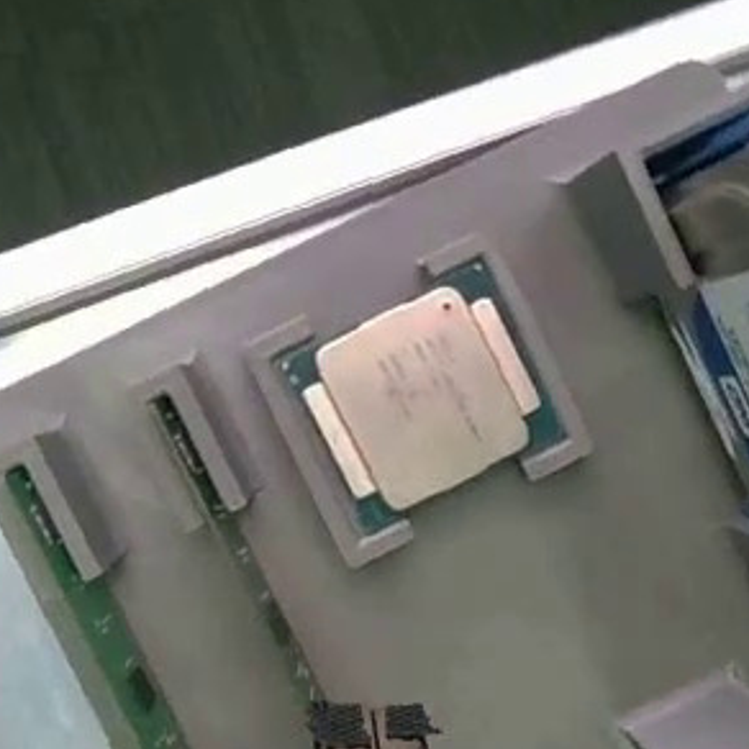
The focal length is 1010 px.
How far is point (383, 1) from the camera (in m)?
1.091
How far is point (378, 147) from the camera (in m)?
0.253
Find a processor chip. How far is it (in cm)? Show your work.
Pixel: (414, 380)
Edge pixels: (383, 316), (467, 478)
Apparent span = √((467 − 383)² + (478 − 316)²) = 182 px
True span ≈ 4.2 cm
Depth = focal length × true span / apparent span = 1010 × 4.2 / 182 = 23.3 cm
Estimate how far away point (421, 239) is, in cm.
24.9
